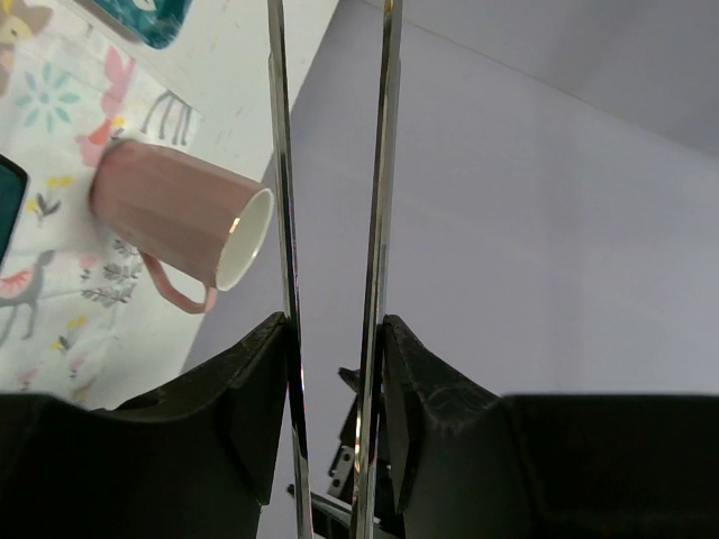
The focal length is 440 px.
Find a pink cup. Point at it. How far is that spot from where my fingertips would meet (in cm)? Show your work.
Where the fingertips would meet: at (335, 323), depth ≈ 14.9 cm
Pink cup: at (193, 216), depth ≈ 29.0 cm
Forward = object depth - fingertip depth = 29.0 - 14.9 = 14.1 cm
Right of the fingertips ≈ -9.8 cm
Down from the fingertips ≈ -5.5 cm
Straight-line distance = √(forward² + right² + down²) = √(14.1² + (-9.8)² + (-5.5)²) = 18.0 cm
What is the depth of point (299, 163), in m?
0.72
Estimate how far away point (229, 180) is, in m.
0.30
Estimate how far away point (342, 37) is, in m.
0.70
